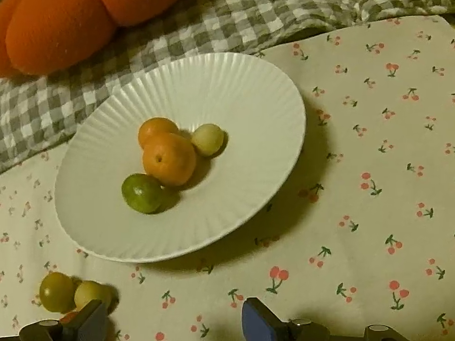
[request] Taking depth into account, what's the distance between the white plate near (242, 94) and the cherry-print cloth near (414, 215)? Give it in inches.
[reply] Somewhere around 7 inches.
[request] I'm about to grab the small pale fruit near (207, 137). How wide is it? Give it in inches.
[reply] 1 inch or so.
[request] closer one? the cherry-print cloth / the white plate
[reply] The cherry-print cloth is nearer the lens.
